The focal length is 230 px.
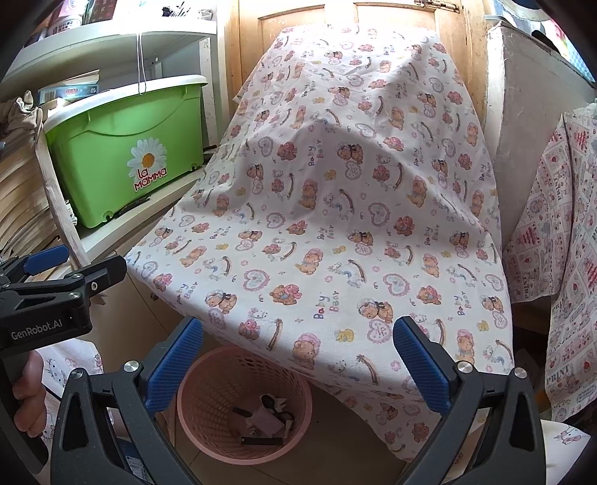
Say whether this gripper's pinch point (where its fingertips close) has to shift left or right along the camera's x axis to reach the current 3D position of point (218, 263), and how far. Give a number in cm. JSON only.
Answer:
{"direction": "left", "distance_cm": 10.8}

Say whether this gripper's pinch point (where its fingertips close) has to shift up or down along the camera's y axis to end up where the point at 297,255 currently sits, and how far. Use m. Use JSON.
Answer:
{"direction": "up", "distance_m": 0.031}

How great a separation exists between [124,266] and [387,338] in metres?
0.231

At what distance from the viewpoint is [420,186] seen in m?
0.280

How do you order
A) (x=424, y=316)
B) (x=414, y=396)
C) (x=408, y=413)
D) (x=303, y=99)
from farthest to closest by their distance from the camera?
(x=303, y=99) > (x=408, y=413) > (x=424, y=316) > (x=414, y=396)

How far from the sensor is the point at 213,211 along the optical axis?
401mm

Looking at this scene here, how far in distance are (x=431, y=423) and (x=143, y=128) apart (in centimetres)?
73.7

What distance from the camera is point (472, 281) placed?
24.5 cm

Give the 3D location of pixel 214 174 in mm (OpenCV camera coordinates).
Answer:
(-179, -164, 451)

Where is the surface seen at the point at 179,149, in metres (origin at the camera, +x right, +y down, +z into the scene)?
(-0.310, -0.268, 0.500)

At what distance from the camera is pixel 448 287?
24.2cm

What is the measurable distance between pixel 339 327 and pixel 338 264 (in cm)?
9.3

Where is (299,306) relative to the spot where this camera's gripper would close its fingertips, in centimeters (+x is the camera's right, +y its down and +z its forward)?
(0.0, 2.1, 10.7)

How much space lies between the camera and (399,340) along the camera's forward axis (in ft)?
0.319

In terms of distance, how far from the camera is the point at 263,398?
0.490 meters

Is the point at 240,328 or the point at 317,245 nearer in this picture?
the point at 240,328

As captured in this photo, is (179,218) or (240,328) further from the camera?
(179,218)

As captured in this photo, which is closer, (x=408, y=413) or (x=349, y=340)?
(x=349, y=340)

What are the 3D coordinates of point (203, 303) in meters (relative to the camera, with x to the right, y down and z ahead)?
(-0.105, 0.059, 0.237)

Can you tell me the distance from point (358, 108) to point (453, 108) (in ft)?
0.654

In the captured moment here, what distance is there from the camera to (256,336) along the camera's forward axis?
210 mm

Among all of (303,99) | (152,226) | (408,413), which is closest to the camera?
(408,413)

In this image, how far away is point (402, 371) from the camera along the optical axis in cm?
16.7

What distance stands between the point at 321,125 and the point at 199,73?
53.7 centimetres

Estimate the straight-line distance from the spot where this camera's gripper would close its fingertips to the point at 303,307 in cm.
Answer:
10.8

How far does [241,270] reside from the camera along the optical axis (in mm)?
284

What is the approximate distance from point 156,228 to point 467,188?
1.889ft
